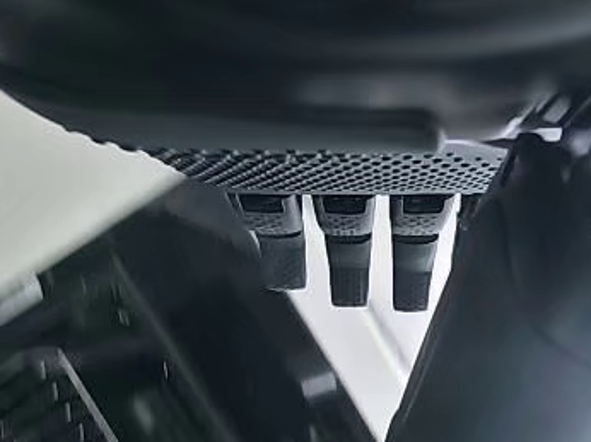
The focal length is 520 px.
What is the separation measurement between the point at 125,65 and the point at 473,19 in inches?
1.45

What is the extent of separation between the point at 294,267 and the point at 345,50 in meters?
0.104

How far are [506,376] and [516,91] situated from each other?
0.036m

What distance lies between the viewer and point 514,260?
0.197 ft

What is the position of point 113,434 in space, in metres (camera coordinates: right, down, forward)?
(-0.152, 0.182, 0.454)

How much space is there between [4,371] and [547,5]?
524 millimetres

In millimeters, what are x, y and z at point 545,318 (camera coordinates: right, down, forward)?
(30, 12, 58)

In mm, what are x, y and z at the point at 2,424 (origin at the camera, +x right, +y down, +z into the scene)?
(-243, 173, 470)

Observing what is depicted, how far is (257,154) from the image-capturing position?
0.079 m

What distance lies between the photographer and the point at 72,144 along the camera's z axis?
48.1 cm

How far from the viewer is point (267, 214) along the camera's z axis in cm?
13.4

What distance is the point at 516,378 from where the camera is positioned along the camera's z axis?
0.204ft

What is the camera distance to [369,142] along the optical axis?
64mm

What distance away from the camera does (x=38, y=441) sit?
46.3 centimetres

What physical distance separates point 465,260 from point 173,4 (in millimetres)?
43

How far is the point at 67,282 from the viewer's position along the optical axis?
47.5cm

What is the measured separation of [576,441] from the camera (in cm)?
6.0

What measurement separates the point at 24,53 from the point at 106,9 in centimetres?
1.2
